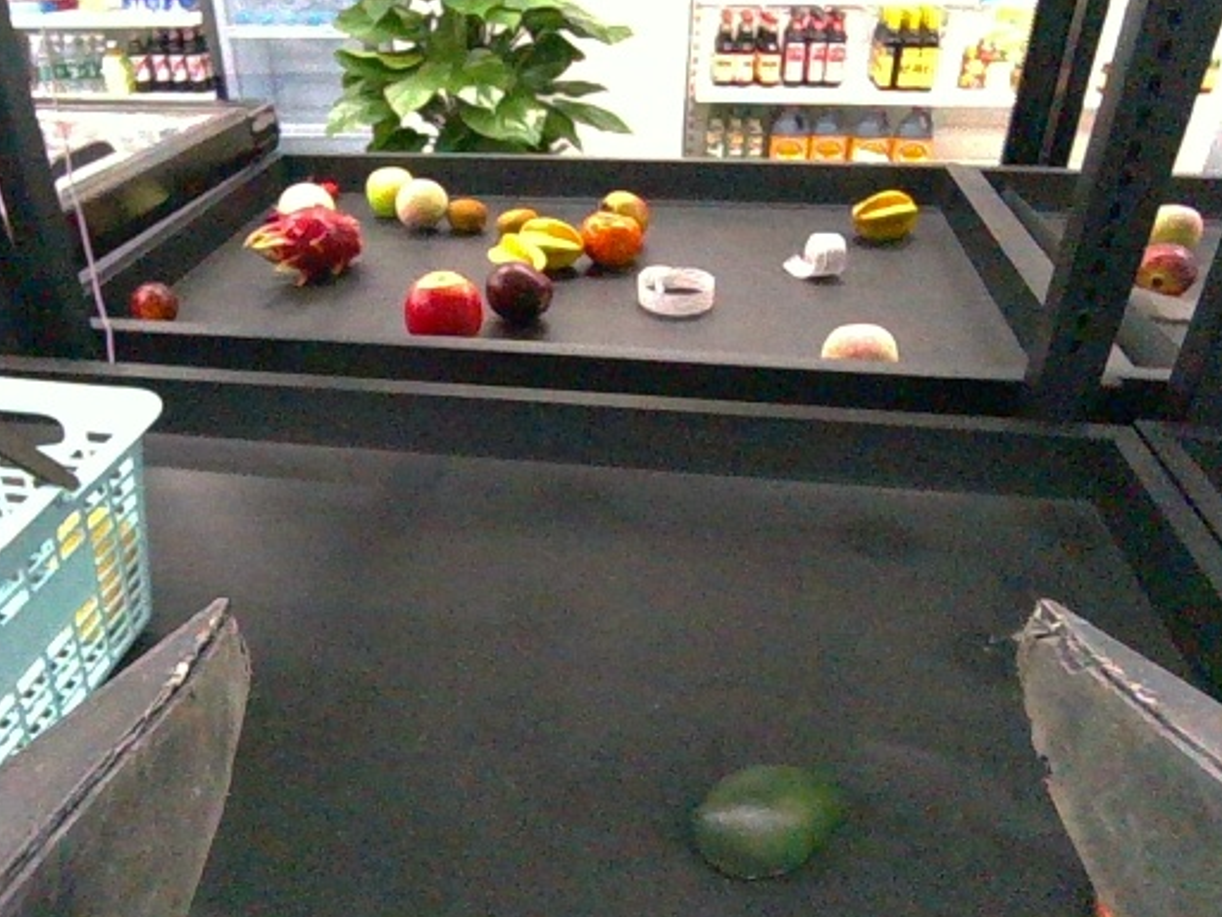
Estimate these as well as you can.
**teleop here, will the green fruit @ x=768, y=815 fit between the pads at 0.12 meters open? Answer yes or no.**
Yes

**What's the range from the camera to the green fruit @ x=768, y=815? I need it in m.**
0.537

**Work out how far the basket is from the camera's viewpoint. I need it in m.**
0.516

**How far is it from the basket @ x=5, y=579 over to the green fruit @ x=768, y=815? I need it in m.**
0.445

